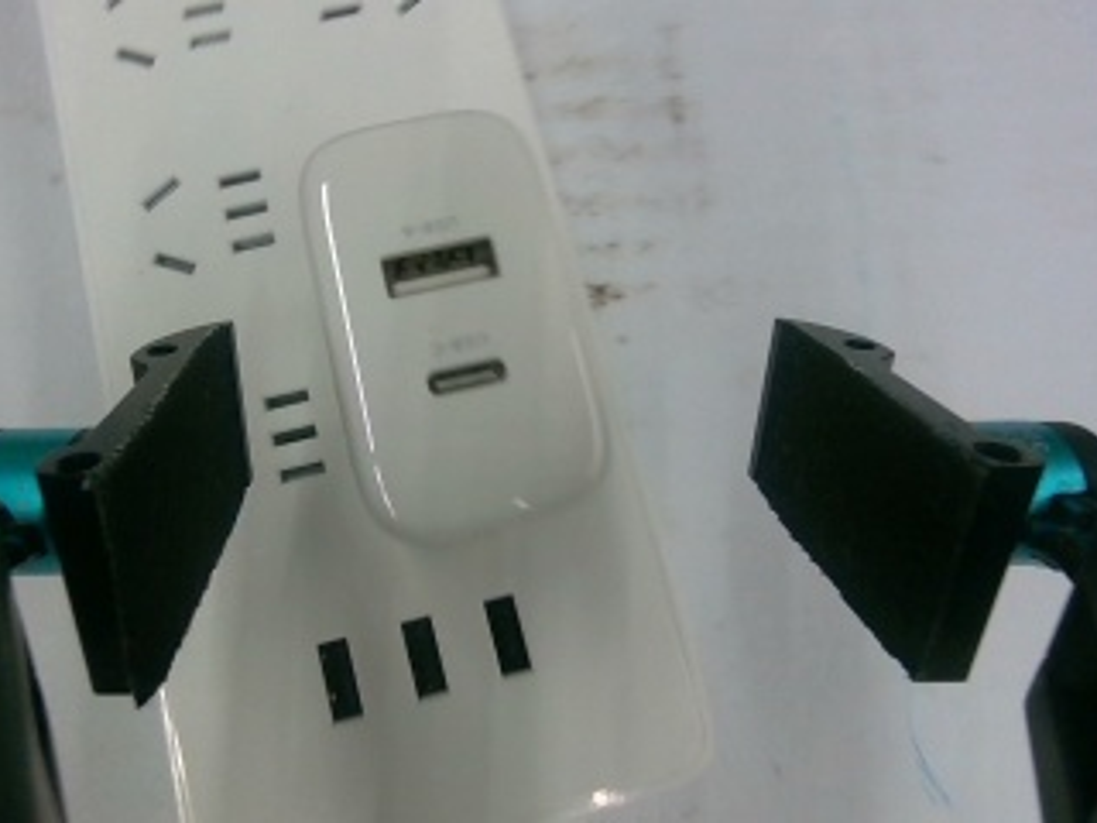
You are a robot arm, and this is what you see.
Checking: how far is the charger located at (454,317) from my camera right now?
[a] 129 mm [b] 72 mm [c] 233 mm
[a] 129 mm
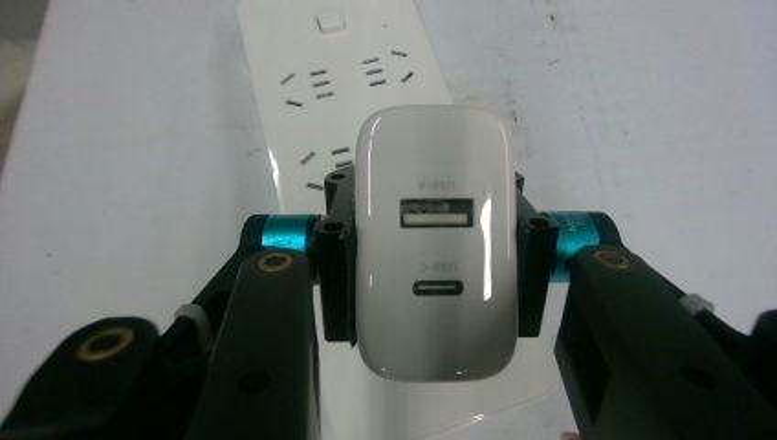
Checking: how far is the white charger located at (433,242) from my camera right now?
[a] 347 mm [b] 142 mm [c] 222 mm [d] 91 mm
[d] 91 mm
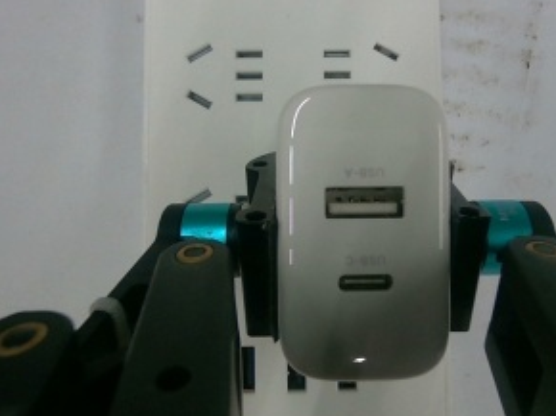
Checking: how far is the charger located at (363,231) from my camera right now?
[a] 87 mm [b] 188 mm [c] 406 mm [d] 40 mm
[a] 87 mm
